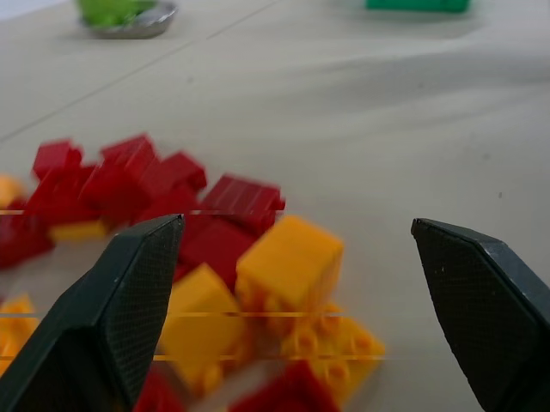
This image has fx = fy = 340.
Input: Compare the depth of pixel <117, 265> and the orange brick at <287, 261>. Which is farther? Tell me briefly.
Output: The more distant is the orange brick at <287, 261>.
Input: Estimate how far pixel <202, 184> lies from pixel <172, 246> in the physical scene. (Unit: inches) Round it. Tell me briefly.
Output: It's about 6 inches.
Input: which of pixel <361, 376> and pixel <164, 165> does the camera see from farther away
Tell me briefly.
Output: I think pixel <164, 165>.
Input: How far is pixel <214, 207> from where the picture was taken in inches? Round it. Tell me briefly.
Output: Maybe 8 inches.
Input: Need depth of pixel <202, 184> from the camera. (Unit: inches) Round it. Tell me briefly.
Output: Somewhere near 9 inches.
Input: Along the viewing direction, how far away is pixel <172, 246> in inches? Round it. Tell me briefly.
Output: Approximately 4 inches.
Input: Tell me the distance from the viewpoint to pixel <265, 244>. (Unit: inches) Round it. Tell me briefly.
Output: About 6 inches.
